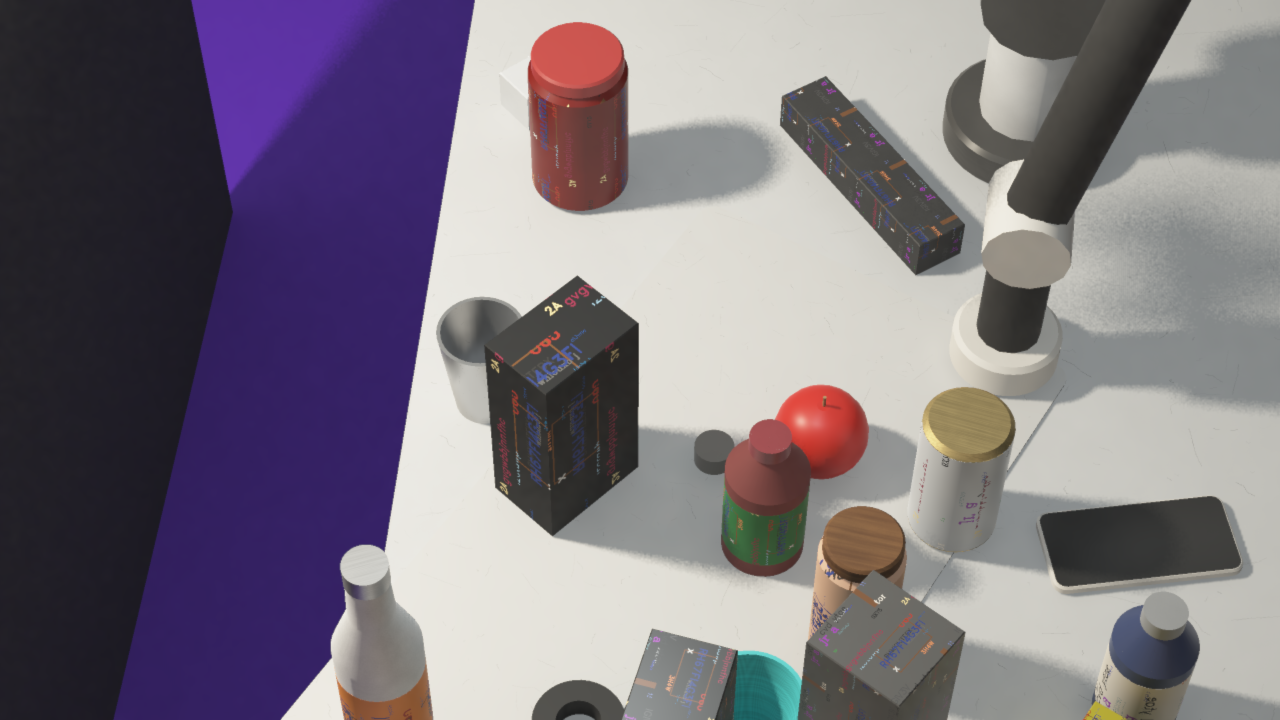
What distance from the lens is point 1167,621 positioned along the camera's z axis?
1.57 meters

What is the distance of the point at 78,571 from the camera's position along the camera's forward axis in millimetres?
2251

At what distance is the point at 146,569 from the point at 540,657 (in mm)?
931

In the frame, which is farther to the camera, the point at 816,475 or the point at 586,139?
the point at 586,139

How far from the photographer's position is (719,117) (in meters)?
2.03

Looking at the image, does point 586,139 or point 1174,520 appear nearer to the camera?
point 1174,520

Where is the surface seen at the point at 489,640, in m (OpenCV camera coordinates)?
(-0.108, 0.201, 1.709)

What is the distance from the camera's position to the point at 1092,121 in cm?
162.1

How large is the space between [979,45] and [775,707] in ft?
2.34

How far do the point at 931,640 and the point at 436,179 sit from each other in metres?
1.50

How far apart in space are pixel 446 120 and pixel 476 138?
3.041ft

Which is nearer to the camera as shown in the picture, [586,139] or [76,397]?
[586,139]

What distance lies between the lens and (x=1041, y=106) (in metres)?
1.94

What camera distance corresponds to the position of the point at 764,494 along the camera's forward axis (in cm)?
166.9

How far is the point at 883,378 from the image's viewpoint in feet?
6.09

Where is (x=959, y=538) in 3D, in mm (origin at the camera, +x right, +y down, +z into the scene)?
(233, 130, 1738)

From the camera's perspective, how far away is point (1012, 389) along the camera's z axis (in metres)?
1.83
